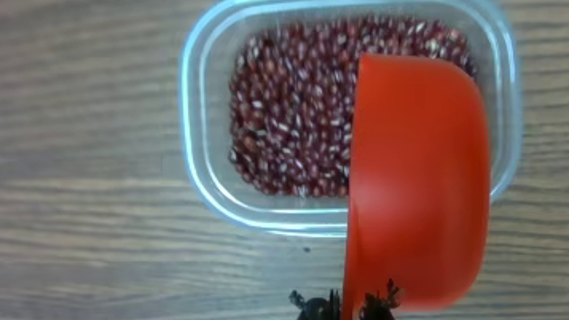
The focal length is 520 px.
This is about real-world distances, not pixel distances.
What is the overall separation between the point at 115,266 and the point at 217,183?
12.7 cm

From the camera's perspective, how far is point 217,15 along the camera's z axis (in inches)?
9.58

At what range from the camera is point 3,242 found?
35.7 cm

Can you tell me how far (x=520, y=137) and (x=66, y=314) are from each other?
296 millimetres

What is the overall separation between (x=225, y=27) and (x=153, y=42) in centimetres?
9.5

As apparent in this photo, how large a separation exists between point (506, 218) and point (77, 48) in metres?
0.282

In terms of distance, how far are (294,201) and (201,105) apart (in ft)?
0.222

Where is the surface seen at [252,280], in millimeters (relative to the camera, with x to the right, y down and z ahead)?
(-18, 74, 328)

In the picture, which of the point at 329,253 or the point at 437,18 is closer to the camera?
the point at 437,18

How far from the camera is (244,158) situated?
28.3cm

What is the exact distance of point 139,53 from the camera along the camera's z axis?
33.0 cm

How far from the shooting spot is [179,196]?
333 mm

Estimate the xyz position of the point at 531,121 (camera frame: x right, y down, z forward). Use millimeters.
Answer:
(147, -23, 289)

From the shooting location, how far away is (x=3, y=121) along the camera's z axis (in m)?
0.350

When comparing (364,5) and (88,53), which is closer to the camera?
(364,5)

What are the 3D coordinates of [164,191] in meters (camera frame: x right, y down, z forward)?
(-0.072, 0.019, 0.334)

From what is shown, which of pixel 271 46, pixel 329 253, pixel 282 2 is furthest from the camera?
pixel 329 253

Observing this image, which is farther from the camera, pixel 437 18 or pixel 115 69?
pixel 115 69

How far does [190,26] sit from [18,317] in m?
0.215

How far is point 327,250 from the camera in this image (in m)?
0.318

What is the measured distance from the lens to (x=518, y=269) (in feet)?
0.975

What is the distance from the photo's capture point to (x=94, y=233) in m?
0.345

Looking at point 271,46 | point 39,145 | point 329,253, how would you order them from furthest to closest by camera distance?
1. point 39,145
2. point 329,253
3. point 271,46
